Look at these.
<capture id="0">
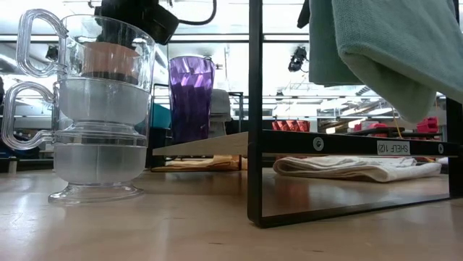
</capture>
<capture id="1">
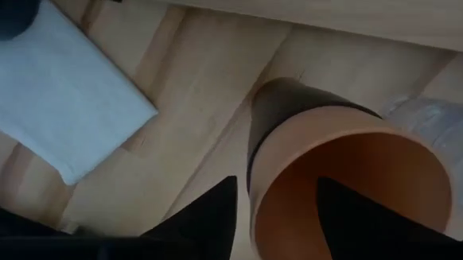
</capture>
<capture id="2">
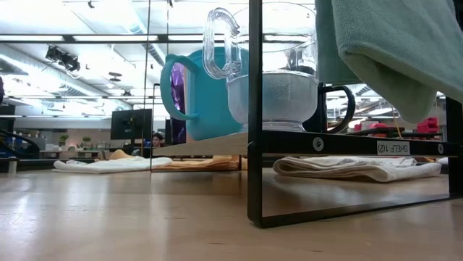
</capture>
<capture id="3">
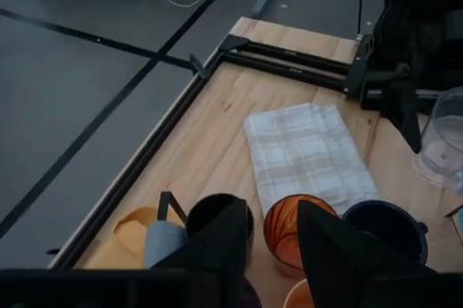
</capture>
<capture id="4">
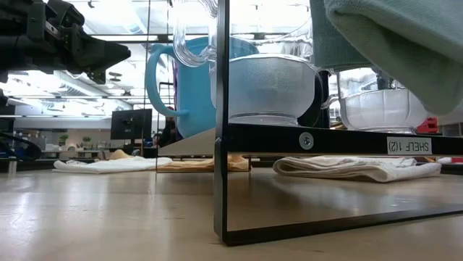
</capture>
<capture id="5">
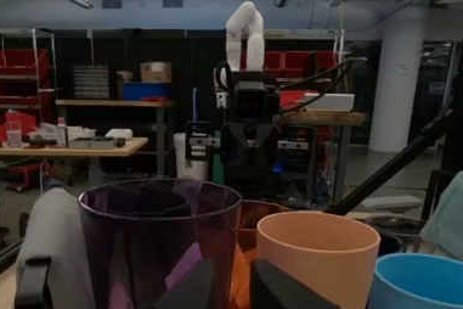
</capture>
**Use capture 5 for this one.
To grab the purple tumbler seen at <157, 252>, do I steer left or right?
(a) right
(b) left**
(b) left

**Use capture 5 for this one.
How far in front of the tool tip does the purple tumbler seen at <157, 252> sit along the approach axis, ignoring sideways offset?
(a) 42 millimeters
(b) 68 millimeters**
(b) 68 millimeters

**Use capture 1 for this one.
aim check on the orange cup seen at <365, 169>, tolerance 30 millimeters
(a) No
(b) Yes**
(a) No

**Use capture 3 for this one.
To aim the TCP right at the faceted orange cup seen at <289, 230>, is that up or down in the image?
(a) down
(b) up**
(a) down

